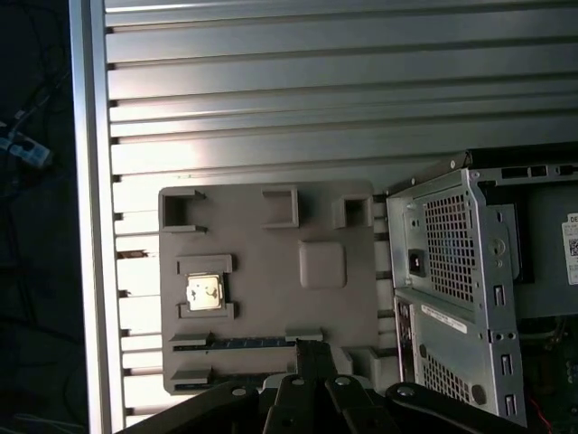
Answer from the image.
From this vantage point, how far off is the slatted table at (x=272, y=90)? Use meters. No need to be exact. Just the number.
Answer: 0.38
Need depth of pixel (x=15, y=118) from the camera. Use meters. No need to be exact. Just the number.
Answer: 1.19
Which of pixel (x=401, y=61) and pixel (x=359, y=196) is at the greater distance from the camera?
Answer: pixel (x=401, y=61)
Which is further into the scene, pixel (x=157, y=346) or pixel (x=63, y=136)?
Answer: pixel (x=63, y=136)
